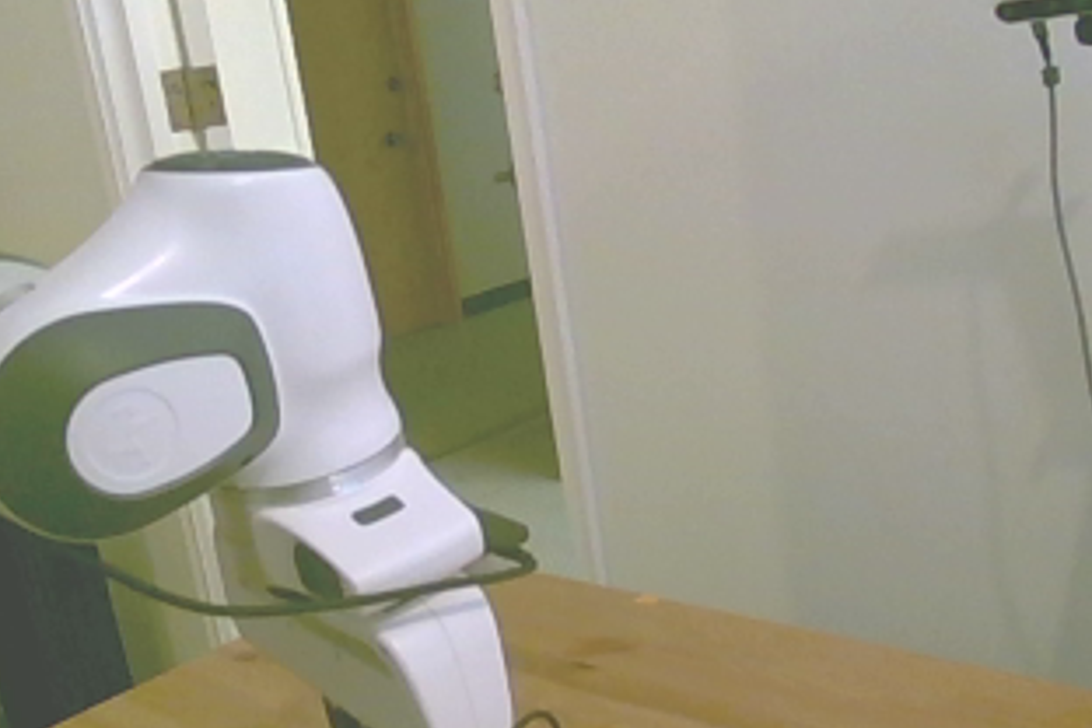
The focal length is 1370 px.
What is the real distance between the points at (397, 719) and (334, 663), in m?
0.050
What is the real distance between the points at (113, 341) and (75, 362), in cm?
1.5
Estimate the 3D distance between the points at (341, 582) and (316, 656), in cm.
10.3
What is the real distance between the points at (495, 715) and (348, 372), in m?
0.155
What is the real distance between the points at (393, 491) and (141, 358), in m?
0.130
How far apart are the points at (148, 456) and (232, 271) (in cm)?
7.9
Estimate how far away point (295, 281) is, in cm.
54.1
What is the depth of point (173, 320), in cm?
50.4
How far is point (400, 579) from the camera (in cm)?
54.4
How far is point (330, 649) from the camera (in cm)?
61.5
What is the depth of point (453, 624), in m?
0.558
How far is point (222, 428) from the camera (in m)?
0.514
